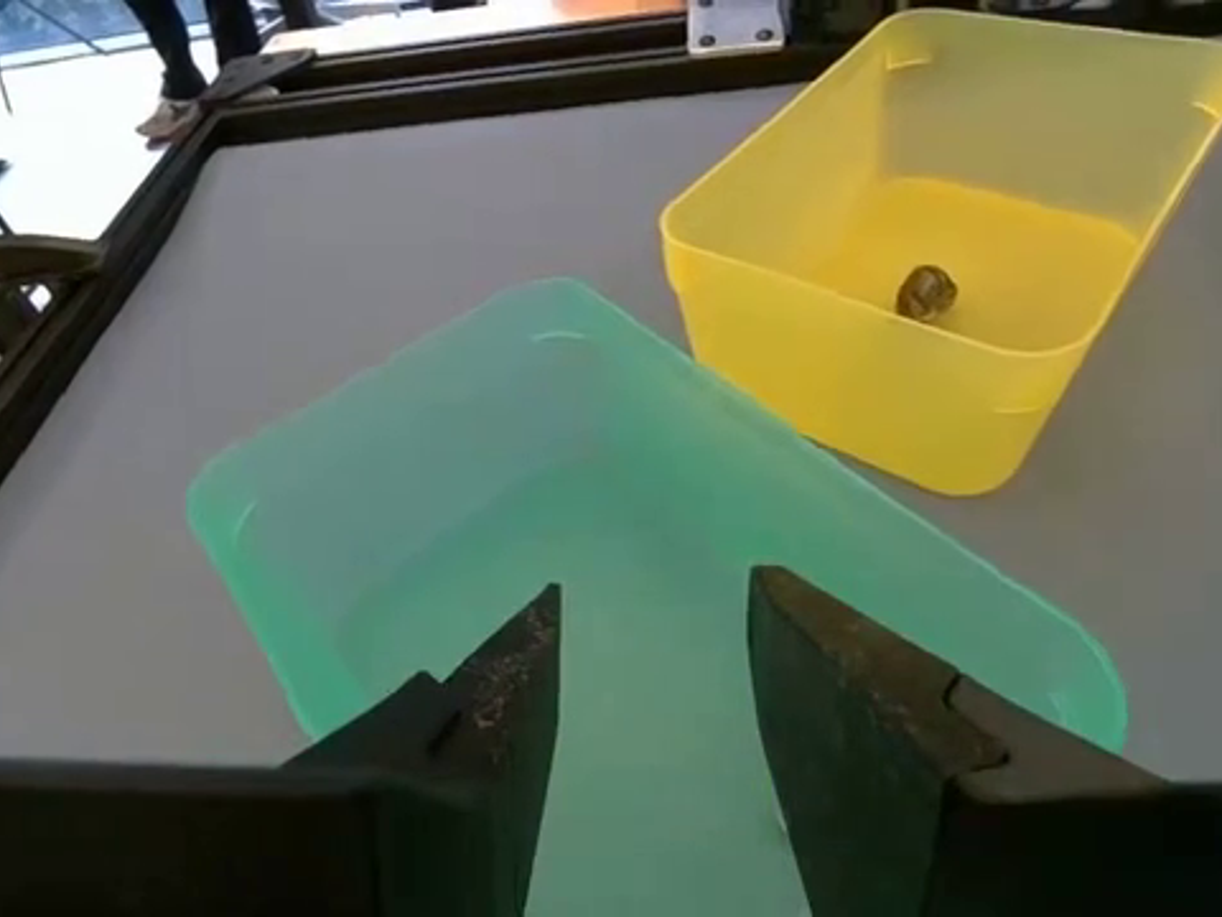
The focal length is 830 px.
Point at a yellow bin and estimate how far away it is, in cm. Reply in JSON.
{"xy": [986, 154], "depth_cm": 33.9}
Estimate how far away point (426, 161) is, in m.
0.439
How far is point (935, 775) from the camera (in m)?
0.061
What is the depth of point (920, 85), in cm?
34.1
